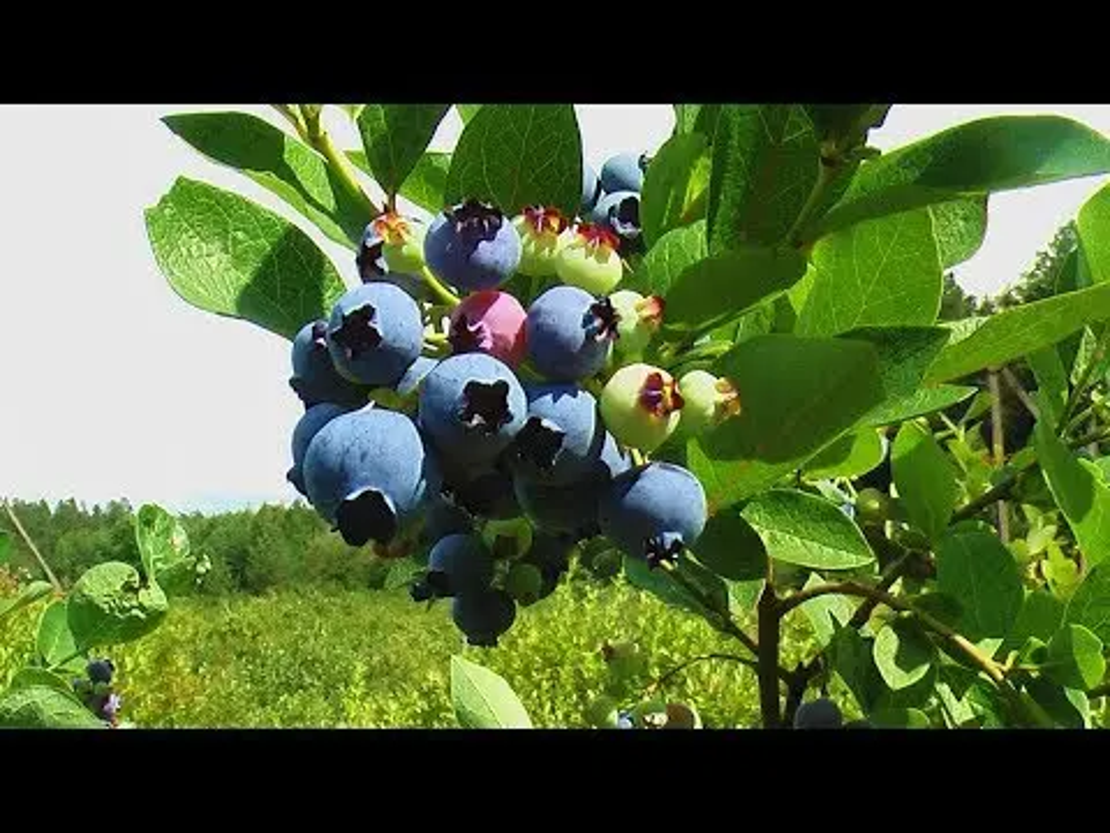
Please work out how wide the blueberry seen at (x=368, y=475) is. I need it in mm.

approximately 16 mm

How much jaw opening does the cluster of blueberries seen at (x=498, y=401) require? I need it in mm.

approximately 50 mm

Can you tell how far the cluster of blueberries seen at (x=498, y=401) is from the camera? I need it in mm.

approximately 232 mm

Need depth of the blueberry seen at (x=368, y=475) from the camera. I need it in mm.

approximately 234 mm

